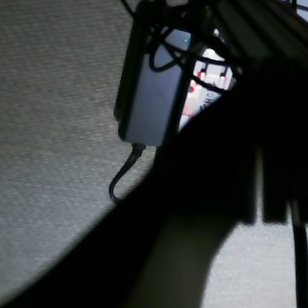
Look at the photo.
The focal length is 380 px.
Of the grey power brick at (152, 82) and the surface at (44, 226), the one nearer the lens is the grey power brick at (152, 82).
Between the surface at (142, 80) and the surface at (0, 265), the nearer to the camera turns out to be the surface at (142, 80).
Judging by eye, the surface at (37, 28) is 0.625 metres from the camera.
Measured from the camera, the surface at (55, 218) is 0.818 metres away.
In camera coordinates, the surface at (23, 54) has a depth of 0.646 metres.
Along the camera's viewing axis, the surface at (61, 70) is 0.660 metres out.
The surface at (44, 226) and the grey power brick at (152, 82) sit about 0.372 metres from each other.
